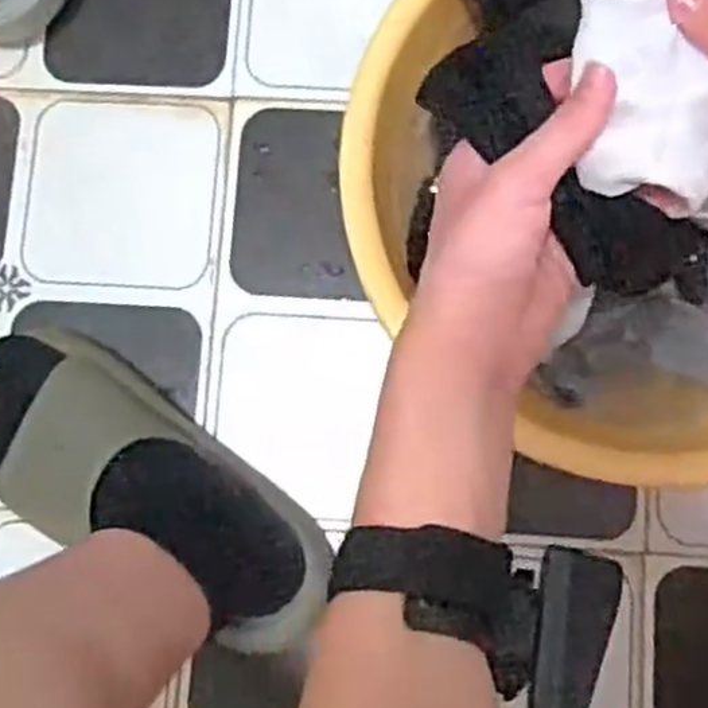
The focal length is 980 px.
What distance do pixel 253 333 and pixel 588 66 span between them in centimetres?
36.3

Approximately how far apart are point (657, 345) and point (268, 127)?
1.017ft

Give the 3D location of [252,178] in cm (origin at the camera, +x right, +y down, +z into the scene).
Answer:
(-7.3, -12.8, 69.4)

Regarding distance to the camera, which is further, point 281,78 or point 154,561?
point 281,78

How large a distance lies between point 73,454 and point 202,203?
0.655ft

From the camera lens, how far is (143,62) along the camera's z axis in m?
0.699

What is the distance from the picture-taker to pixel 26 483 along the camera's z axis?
61.9cm

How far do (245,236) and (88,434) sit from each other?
179 mm

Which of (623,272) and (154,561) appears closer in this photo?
(154,561)

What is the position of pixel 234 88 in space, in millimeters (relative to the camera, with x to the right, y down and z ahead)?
(-87, -195, 696)

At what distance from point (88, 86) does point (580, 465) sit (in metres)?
0.436

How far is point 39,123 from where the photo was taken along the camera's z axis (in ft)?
2.291

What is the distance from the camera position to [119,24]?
70.1cm

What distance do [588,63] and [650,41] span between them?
2.7cm

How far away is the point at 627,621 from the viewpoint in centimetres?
64.9

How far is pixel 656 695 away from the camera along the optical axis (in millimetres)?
642

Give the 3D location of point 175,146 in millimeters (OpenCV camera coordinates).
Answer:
(-128, -151, 692)

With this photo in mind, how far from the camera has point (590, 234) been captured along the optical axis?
23.58 inches

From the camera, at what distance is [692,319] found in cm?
59.9

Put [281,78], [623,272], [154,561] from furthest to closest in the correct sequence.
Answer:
[281,78] → [623,272] → [154,561]

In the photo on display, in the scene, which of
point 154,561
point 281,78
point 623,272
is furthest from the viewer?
point 281,78

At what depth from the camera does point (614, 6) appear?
1.232ft
